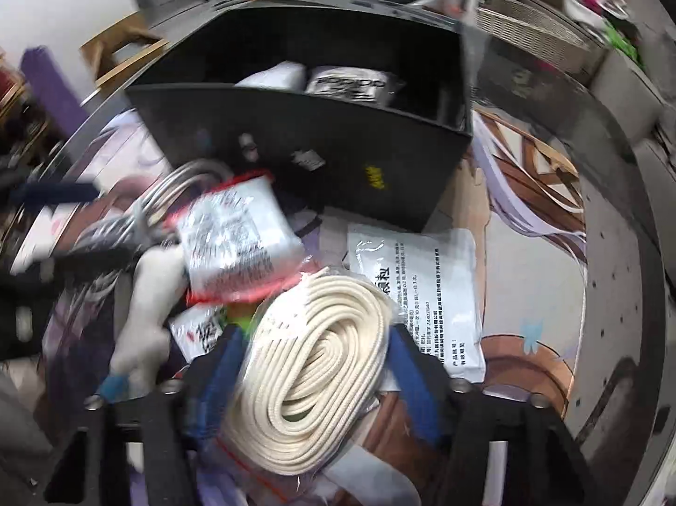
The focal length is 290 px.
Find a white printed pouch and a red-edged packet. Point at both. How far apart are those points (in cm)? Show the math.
White printed pouch: at (423, 291), depth: about 13.5 cm
Red-edged packet: at (232, 244), depth: about 12.1 cm
Gap across the image: about 9.2 cm
Depth gap = 13.5 - 12.1 = 1.4 cm
Total distance = sqrt(gap across the image^2 + depth gap^2) = sqrt(9.2^2 + 1.4^2) = 9.3 cm
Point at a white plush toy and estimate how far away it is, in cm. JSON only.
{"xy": [147, 310], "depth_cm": 12.0}
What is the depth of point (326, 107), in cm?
9.4
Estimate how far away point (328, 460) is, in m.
0.106
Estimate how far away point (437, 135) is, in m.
0.087
